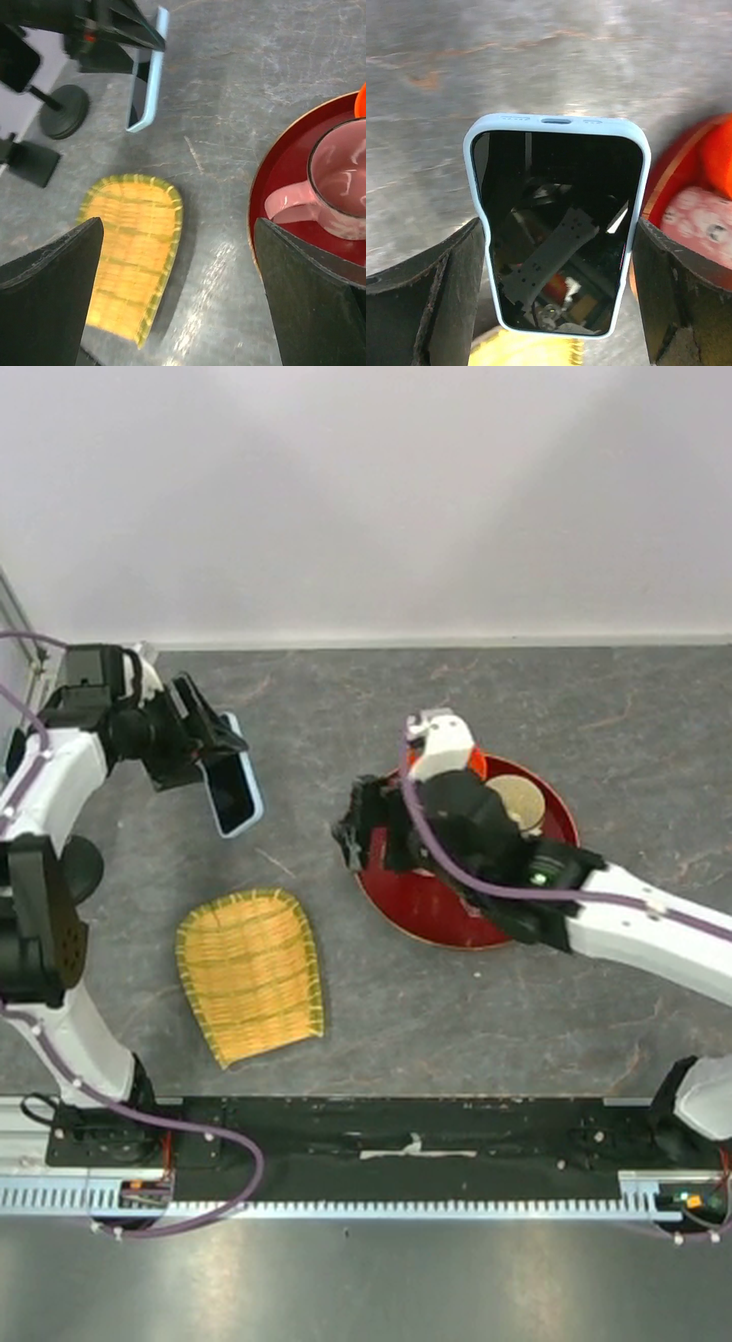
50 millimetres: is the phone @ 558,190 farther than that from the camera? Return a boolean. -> True
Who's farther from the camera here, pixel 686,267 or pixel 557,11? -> Pixel 557,11.
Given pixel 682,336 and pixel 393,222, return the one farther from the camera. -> Pixel 393,222.
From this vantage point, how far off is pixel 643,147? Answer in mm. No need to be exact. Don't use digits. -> One hundred thirteen millimetres.
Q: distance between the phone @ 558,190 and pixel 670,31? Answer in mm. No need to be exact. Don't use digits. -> Two hundred thirty-one millimetres.
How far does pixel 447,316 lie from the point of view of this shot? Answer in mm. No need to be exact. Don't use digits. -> Eighty-six millimetres.
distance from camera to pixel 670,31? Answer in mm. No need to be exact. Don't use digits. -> Two hundred seventy-two millimetres.
